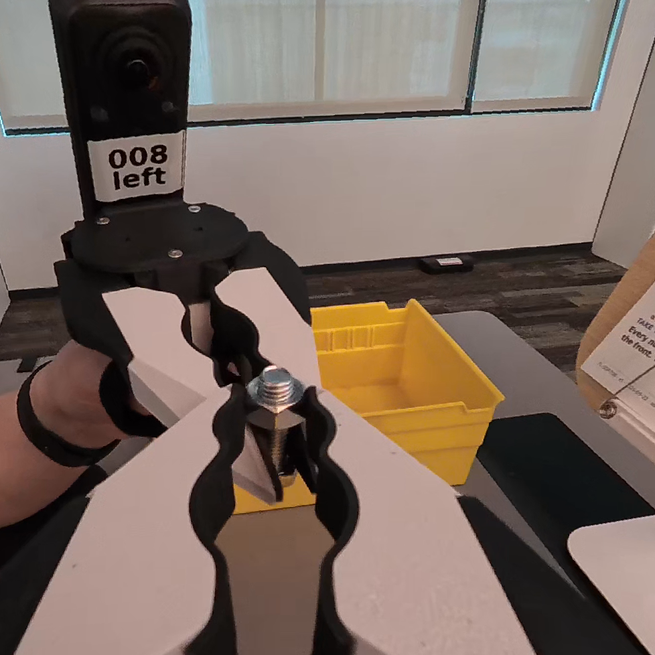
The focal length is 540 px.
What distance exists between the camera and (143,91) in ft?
0.70

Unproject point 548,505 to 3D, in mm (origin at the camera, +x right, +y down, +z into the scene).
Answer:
(196, 165, 476)

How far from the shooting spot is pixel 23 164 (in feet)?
8.44

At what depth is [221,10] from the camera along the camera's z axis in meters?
2.69

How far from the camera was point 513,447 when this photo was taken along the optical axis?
21.86 inches

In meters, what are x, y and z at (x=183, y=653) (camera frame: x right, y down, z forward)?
(-0.018, 0.042, 0.060)

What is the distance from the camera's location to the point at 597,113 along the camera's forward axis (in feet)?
10.77

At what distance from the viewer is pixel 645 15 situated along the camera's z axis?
314.4 cm

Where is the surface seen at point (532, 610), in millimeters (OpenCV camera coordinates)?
(28, 39, 70)

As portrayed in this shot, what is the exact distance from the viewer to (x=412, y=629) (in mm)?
65

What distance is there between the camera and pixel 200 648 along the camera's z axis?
0.06 meters

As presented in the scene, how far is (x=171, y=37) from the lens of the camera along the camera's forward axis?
0.20 m
